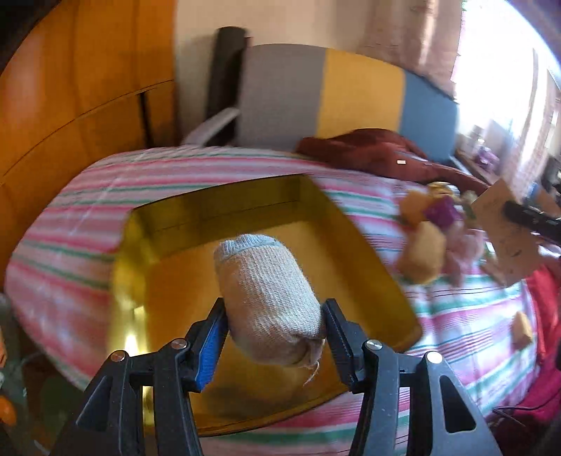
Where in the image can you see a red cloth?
(547,291)

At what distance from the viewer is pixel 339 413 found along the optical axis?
0.148 m

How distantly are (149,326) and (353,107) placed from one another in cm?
103.2

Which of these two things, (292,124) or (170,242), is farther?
(292,124)

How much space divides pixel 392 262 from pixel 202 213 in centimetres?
28.3

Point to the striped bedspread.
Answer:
(81,196)

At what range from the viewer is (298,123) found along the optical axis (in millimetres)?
861

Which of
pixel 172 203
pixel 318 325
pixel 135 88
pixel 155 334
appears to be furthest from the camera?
pixel 135 88

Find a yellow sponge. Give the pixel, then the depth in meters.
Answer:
(423, 258), 0.227 meters

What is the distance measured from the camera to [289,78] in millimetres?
745

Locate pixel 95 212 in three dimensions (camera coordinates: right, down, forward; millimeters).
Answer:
(-359, -65, 317)

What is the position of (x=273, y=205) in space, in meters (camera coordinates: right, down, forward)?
(-0.003, -0.063, 0.338)

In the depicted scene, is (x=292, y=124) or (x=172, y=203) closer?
(x=172, y=203)

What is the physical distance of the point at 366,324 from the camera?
0.702 feet

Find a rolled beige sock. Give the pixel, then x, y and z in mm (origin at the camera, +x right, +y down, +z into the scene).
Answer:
[268, 298], at (-3, 25, 100)

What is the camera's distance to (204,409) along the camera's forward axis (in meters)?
0.147

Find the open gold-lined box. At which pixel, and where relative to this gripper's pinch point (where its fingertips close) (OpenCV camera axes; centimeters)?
(196,214), offset (-11.6, -8.0, 17.1)

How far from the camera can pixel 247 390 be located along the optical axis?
0.165 metres

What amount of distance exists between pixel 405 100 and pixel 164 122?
4.213 feet

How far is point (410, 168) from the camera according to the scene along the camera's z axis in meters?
0.422

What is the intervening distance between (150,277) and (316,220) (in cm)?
24.9

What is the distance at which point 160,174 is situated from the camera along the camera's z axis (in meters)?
0.405
